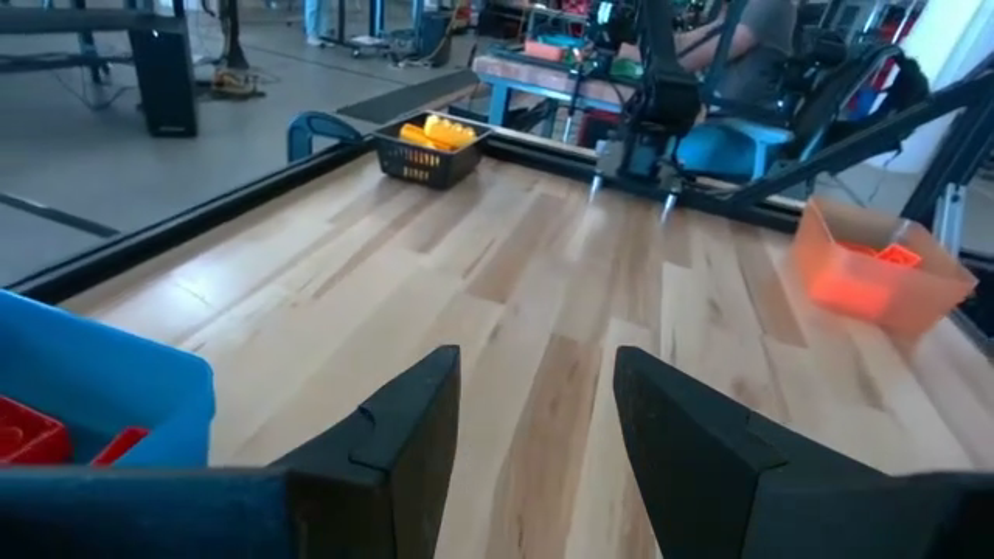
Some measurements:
Prompt: What distance is the blue bin at <98, 378> from the camera at?
Response: I'd say 24.5 centimeters.

Prompt: I'm aiming for the blue bin at <98, 378>: left or right from here?
Response: My answer: left.

Prompt: From the camera's perspective on the wrist, up or down to point at the blue bin at <98, 378>?
Response: Needs to go down.

